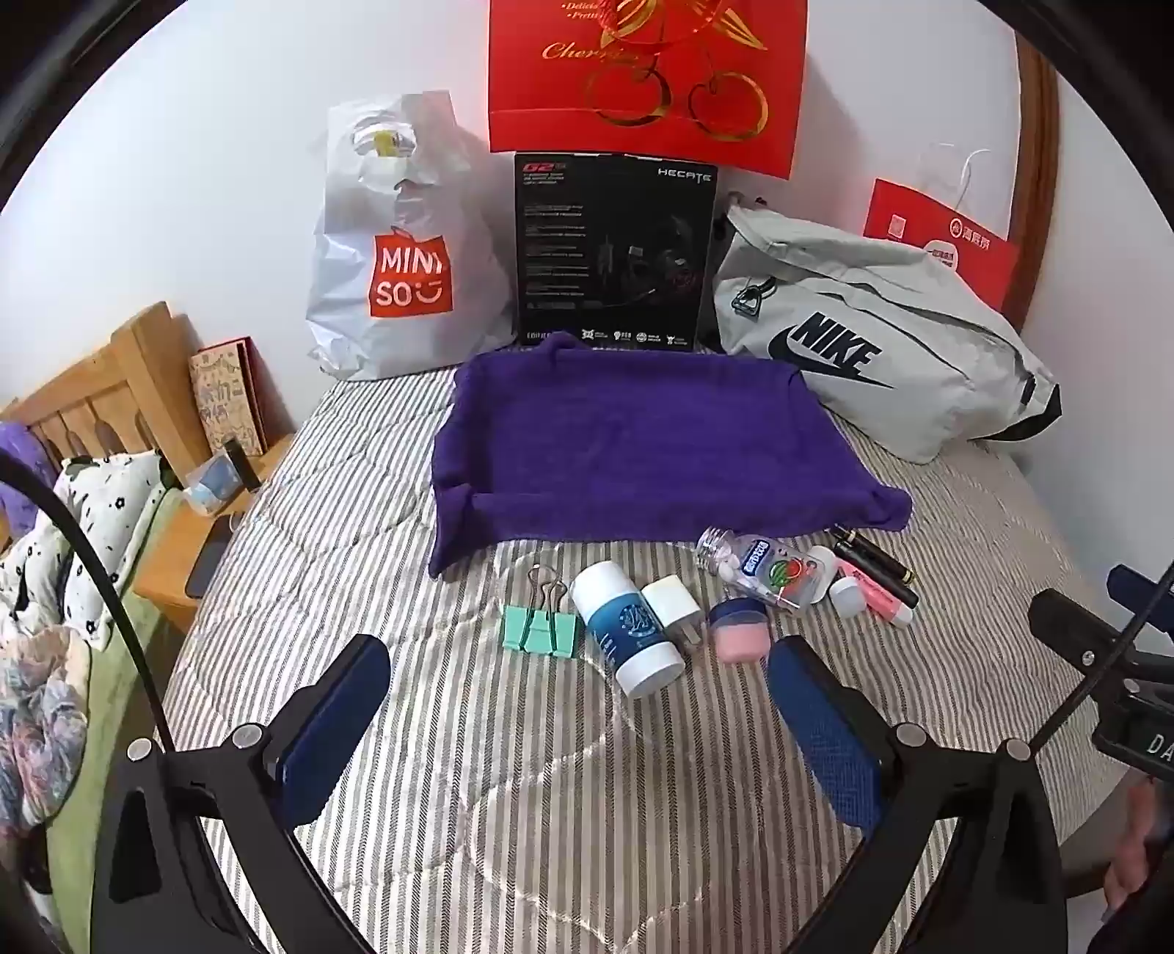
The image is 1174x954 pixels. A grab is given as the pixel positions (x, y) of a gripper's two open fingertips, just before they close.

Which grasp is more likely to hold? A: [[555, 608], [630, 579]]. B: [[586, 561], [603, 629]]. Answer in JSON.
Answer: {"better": "A", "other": "finger_hits_object"}

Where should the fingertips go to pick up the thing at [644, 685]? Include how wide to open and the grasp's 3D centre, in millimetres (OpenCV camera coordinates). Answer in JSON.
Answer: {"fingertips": [[569, 648], [705, 602]], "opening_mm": 90, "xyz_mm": [36, 69, 261]}

